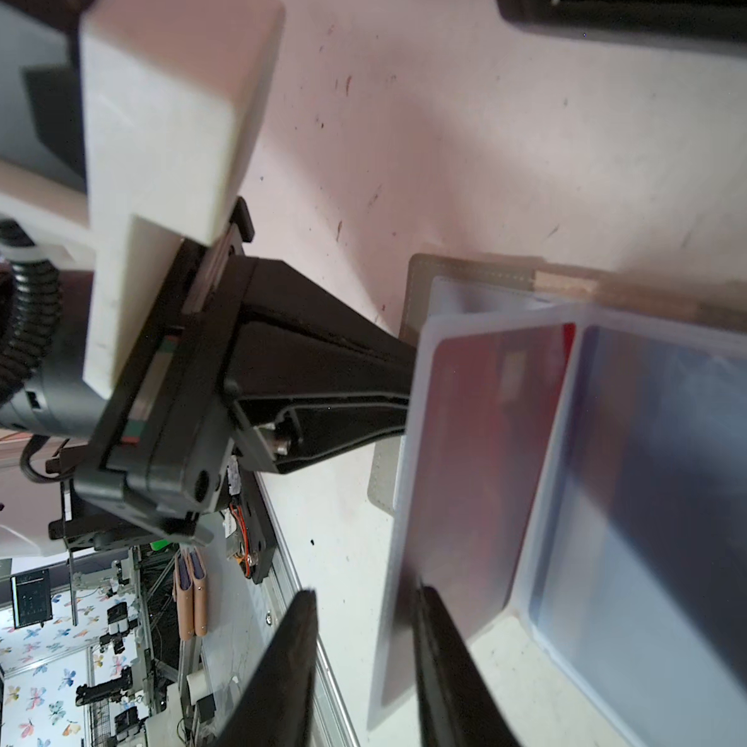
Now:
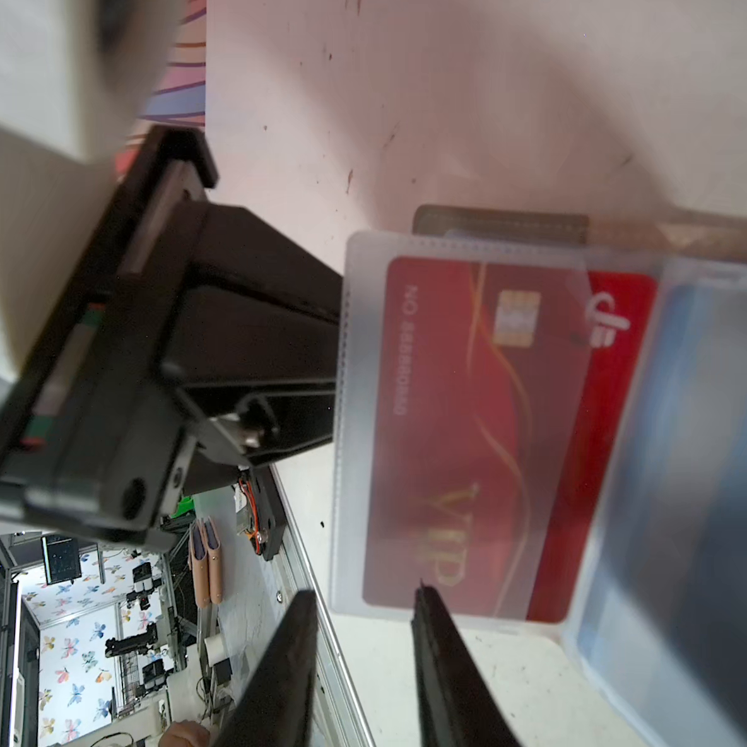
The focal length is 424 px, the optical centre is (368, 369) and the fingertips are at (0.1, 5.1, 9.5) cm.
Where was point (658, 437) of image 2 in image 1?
[577, 445]
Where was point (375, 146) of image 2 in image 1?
[361, 203]
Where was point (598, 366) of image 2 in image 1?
[534, 388]
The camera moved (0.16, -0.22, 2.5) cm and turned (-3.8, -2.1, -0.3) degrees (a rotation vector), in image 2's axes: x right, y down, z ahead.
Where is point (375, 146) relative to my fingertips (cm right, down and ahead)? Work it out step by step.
Same point in image 1: (361, 203)
Lens distortion: small
With the camera's turn undone = (361, 203) rotated by (3.8, 2.1, 0.3) degrees = (378, 170)
Shift in y = 170 - 146 = 24 px
Pixels from centre = 170 - 369 = -199 px
Depth = (focal length * move down - pixels from centre * move ahead) / shift = (424 * (-0.22) - (-199) * 2.5) / 24 = (-93.28 - (-497.5)) / 24 = 404.22 / 24 = 16.8 cm
Right of the camera ≈ 0.3 cm
Down from the camera ≈ -8.3 cm
From the fingertips = (right, down, depth) - fingertips = (0.3, -8.3, 16.8) - (0.1, 5.1, 9.5) = (0.2, -13.4, 7.3) cm
Between the fingers? no
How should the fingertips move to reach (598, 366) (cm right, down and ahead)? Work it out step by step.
Same point in image 1: (534, 388)
Lens distortion: small
With the camera's turn undone = (534, 388) rotated by (3.8, 2.1, 0.3) degrees = (552, 361)
Shift in x = 552 - 598 = -46 px
Pixels from centre = 552 - 368 = 184 px
Depth = (focal length * move right - pixels from centre * move ahead) / shift = (424 * 0.16 - 184 * 2.5) / (-46) = (67.84 - 460) / (-46) = -392.16 / (-46) = 8.5 cm
Right of the camera = (x - centre x) * depth / focal length = (598 - 368) * 8.5 / 424 = 4.6 cm
Down from the camera = (y - centre y) * depth / focal length = (366 - 369) * 8.5 / 424 = -0.1 cm
From the fingertips = (right, down, depth) - fingertips = (4.6, -0.1, 8.5) - (0.1, 5.1, 9.5) = (4.5, -5.2, -1.0) cm
Between the fingers? no
